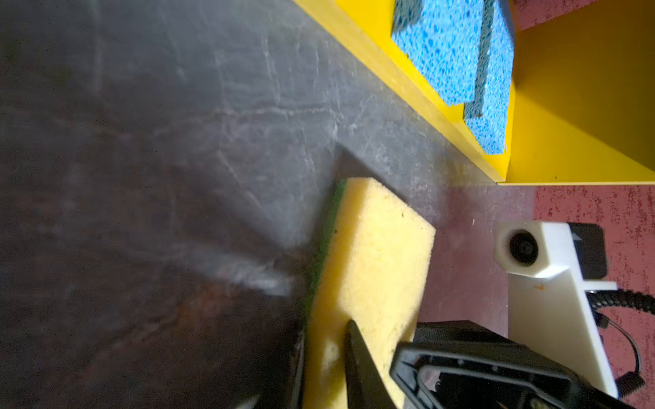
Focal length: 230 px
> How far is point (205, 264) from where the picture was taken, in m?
0.073 meters or so.
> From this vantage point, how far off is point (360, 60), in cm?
Estimated at 11.7 centimeters.
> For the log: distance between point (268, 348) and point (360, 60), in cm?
They're about 13.1 centimeters apart.
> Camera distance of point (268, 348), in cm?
Depth: 9.0 centimeters.
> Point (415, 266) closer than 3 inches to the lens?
nope
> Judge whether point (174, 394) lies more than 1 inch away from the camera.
yep
